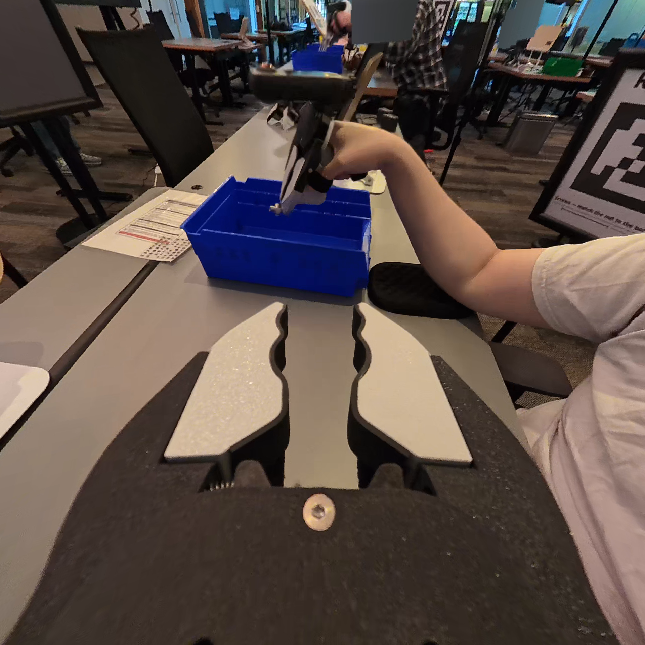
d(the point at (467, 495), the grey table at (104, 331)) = 0.483 metres
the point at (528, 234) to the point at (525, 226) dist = 0.148 metres
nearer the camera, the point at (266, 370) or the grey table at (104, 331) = The point at (266, 370)
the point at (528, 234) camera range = 2.066 metres
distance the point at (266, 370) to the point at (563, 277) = 0.387 metres
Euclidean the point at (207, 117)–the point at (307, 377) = 4.934 metres
